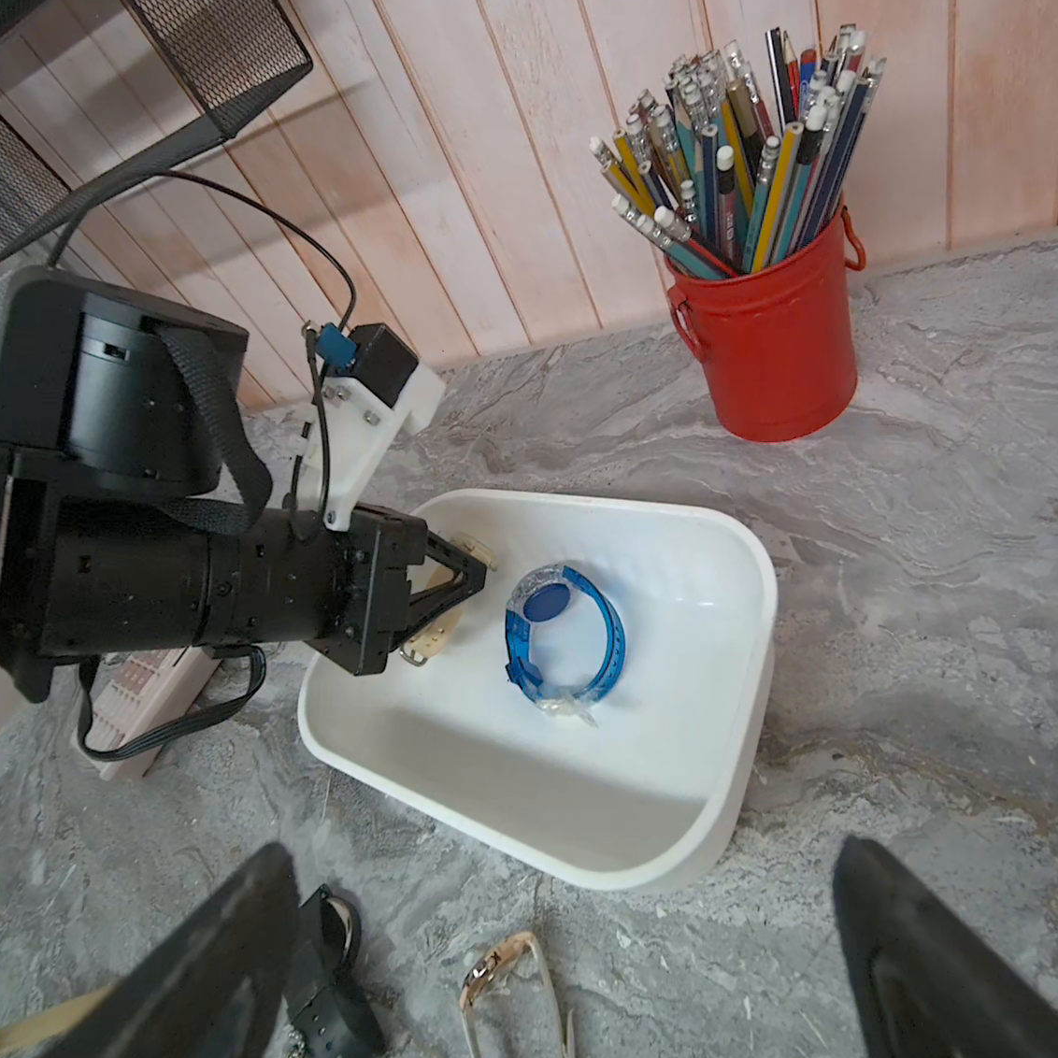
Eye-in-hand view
To grasp the blue watch, what opening width is needed, in centimeters?
I'd put it at 7.8 centimetres.
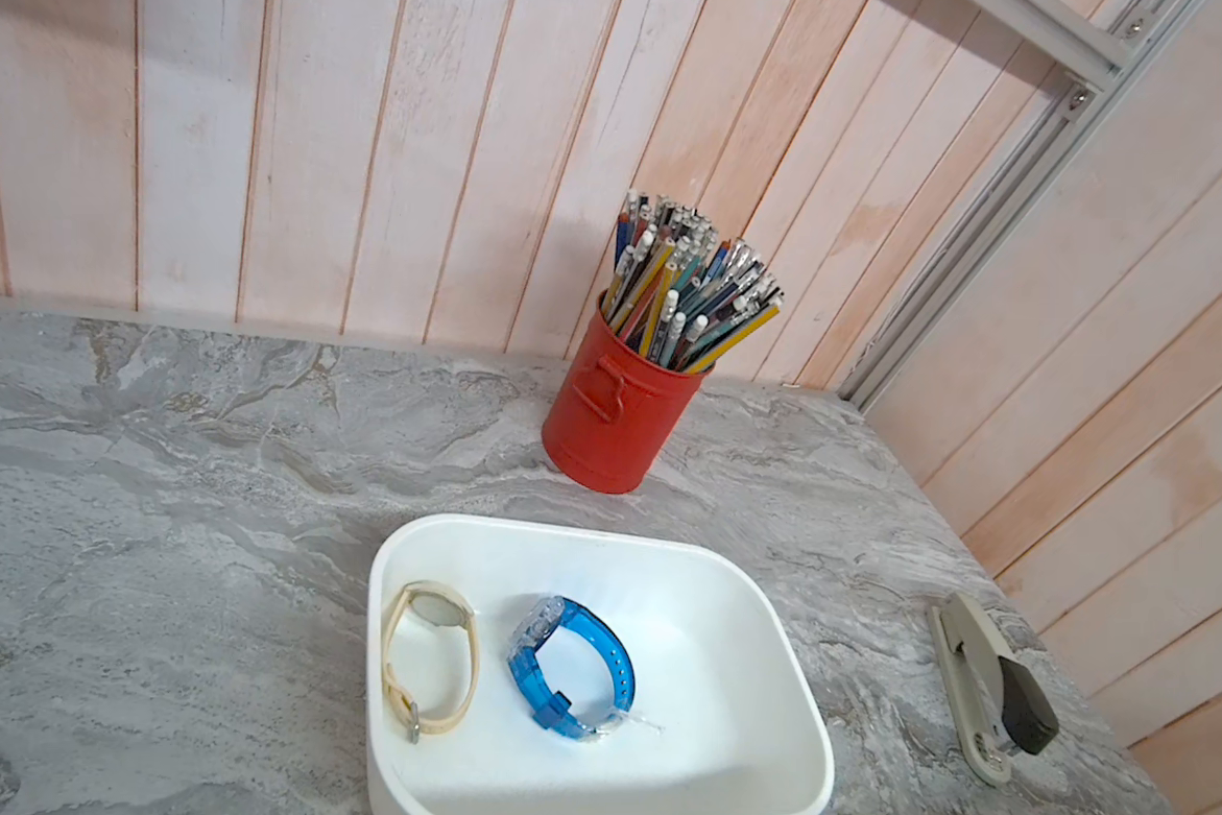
To grasp the stapler, what opening width is needed, in centimeters?
I'd put it at 6.0 centimetres.
